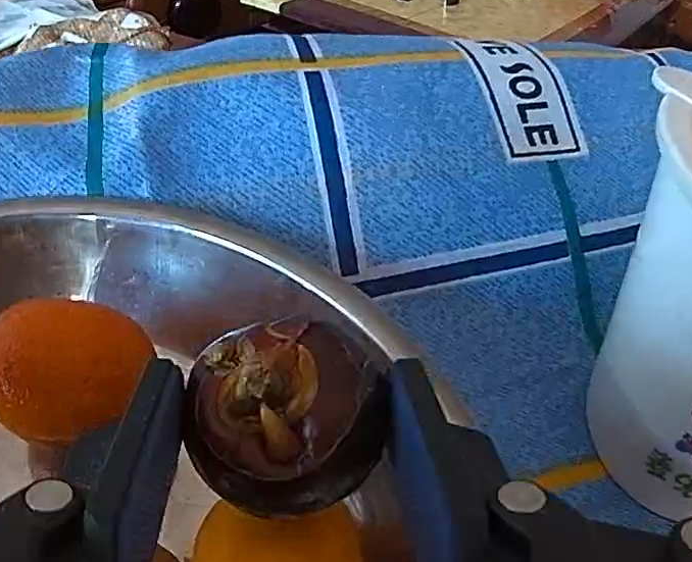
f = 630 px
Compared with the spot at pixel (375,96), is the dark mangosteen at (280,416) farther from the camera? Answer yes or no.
No.
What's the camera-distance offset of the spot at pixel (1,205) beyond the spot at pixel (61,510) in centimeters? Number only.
10.1
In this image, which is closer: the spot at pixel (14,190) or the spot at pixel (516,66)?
spot at pixel (14,190)
